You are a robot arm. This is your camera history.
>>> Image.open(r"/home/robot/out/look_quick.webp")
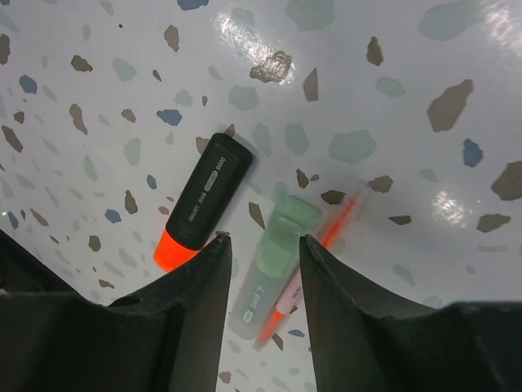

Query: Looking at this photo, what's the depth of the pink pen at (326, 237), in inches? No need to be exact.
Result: 7 in
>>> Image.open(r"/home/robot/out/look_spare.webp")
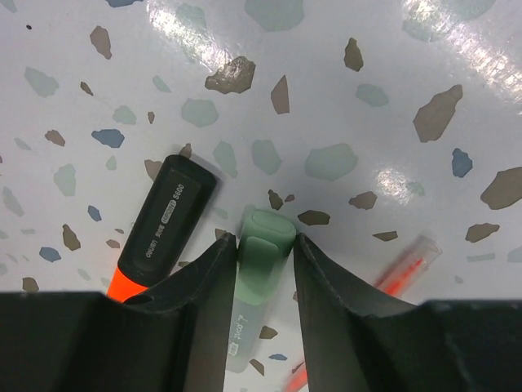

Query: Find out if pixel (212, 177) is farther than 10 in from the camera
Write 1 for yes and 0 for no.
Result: 0
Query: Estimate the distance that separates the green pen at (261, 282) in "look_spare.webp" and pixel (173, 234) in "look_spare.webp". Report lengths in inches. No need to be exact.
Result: 2 in
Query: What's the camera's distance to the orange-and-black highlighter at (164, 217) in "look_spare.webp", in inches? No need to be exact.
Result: 6 in
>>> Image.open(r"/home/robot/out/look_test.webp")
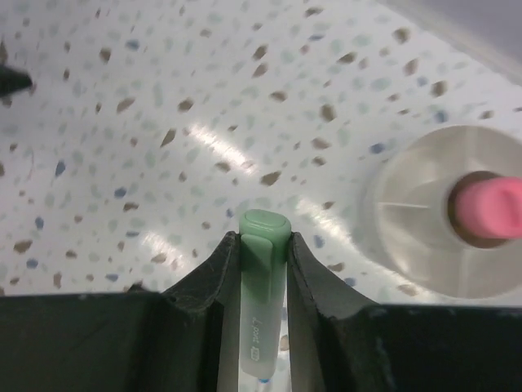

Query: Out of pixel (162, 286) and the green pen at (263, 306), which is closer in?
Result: the green pen at (263, 306)
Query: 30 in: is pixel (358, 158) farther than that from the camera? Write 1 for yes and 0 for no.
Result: 0
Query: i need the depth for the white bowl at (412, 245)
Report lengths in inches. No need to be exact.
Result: 11 in
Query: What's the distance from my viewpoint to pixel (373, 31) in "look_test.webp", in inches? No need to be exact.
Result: 15 in
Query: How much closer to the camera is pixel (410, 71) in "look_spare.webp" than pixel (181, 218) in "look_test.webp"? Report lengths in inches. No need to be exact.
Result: 11 in
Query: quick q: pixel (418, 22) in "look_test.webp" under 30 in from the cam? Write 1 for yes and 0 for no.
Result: 1
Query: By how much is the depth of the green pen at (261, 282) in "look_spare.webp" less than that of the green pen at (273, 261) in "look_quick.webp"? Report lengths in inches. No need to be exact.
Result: 1 in
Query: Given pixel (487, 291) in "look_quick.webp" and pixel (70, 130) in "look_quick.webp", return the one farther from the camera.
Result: pixel (70, 130) in "look_quick.webp"
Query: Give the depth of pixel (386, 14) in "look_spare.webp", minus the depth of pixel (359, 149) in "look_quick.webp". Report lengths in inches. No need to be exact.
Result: -2 in
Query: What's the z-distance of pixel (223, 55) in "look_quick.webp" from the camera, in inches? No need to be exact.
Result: 6 in
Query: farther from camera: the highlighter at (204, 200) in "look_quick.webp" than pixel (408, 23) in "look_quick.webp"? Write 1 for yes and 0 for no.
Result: 1
